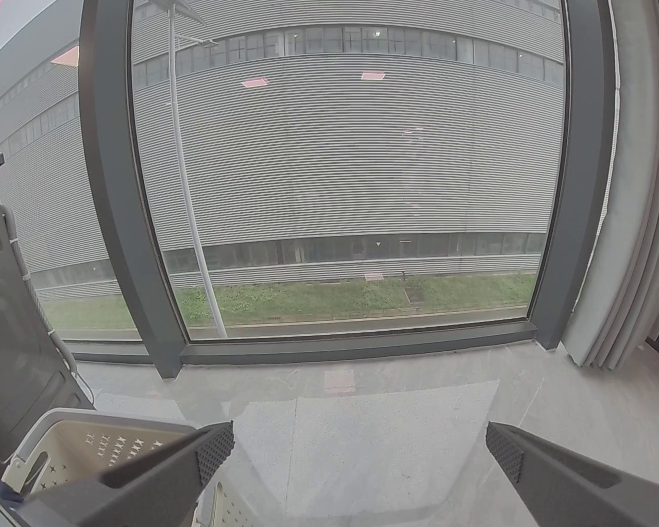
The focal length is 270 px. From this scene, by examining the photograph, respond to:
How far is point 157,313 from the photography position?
0.828 m

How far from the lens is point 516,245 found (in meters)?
0.858

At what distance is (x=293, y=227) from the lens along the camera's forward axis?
2.768 feet

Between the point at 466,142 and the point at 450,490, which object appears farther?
the point at 466,142

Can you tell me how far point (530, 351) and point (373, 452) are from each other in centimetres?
74.3

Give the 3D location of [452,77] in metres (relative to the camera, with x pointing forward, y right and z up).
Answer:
(0.669, 0.351, 0.567)

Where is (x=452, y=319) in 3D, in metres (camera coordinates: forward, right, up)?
(0.970, 0.482, -0.213)

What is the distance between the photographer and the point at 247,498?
47.4cm

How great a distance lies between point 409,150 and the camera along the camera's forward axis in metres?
0.755

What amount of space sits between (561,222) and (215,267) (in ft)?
4.071

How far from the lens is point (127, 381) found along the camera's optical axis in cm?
84.2

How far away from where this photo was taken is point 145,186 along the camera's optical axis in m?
0.783

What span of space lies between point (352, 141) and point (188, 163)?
50.1cm

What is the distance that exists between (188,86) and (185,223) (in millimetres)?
425

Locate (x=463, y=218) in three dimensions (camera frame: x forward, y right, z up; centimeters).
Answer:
(82.9, 44.2, 15.7)

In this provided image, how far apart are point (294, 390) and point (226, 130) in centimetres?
82.4

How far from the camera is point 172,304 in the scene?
91.6 centimetres

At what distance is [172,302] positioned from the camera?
916 mm

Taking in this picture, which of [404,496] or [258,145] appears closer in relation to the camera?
[404,496]

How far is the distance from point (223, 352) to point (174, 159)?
678mm

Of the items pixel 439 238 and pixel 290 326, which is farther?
pixel 290 326
